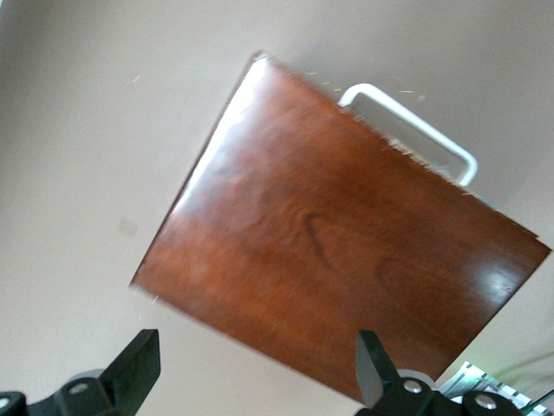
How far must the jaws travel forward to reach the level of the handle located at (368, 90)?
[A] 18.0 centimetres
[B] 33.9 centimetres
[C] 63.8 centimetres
B
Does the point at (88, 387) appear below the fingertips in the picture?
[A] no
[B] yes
B
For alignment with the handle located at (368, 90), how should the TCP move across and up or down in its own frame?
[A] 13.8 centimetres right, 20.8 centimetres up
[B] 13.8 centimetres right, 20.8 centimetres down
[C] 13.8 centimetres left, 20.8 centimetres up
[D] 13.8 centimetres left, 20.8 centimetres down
A
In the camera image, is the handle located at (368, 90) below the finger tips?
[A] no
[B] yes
A
